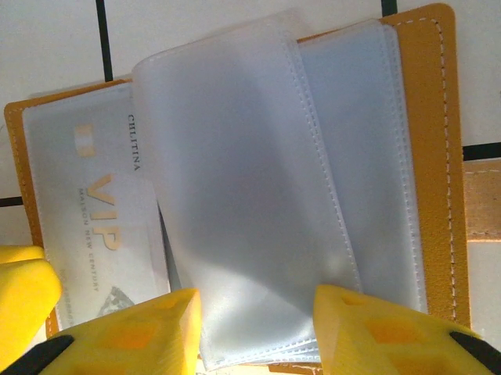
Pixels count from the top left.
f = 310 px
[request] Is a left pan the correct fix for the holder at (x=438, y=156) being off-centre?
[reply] no
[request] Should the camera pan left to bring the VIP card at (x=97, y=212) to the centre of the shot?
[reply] yes
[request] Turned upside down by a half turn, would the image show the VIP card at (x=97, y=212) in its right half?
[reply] yes
